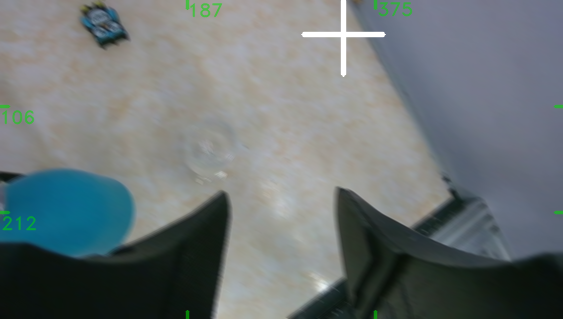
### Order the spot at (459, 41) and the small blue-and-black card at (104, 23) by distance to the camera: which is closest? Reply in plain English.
the small blue-and-black card at (104, 23)

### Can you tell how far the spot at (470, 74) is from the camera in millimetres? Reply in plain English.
Roughly 564 mm from the viewpoint.

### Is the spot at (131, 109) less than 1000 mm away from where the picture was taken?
yes

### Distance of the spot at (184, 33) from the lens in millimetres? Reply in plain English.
Close to 535 mm.

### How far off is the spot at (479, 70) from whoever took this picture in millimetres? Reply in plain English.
Somewhere near 546 mm.

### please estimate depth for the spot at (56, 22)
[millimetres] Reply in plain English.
473 mm.

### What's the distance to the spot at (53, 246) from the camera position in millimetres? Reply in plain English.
Around 208 mm.

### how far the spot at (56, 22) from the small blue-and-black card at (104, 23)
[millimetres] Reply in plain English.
Best guess: 78 mm.

